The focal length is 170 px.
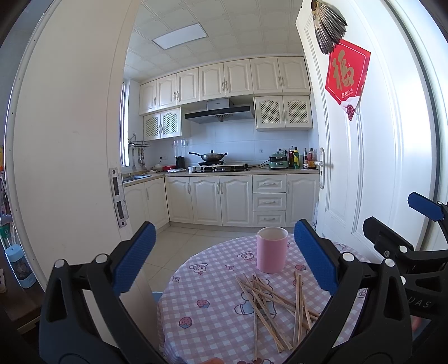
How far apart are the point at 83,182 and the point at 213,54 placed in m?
2.253

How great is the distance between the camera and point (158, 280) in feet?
3.854

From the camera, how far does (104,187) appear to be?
11.82 inches

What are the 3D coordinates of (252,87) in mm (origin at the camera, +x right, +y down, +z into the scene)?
(350, -1079, 2003)

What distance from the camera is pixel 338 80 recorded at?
0.588 meters

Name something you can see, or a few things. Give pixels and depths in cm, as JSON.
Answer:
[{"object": "cream base cabinets", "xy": [224, 200], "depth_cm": 212.6}, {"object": "white door", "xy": [364, 156], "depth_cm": 51.9}]

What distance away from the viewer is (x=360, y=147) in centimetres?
53.2

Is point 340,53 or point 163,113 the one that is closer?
point 340,53

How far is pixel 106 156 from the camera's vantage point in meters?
0.308

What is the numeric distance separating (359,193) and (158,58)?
246.4 cm

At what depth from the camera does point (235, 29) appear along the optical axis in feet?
4.427

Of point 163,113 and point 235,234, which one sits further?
point 163,113

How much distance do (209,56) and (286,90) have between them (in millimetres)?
1111

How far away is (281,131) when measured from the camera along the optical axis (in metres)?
2.347

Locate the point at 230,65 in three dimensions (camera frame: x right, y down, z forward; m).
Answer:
(0.077, -1.460, 2.023)

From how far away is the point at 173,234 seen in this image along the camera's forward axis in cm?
209.0

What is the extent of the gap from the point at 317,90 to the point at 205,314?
115.8 cm

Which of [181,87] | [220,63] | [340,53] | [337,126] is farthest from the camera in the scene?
[181,87]
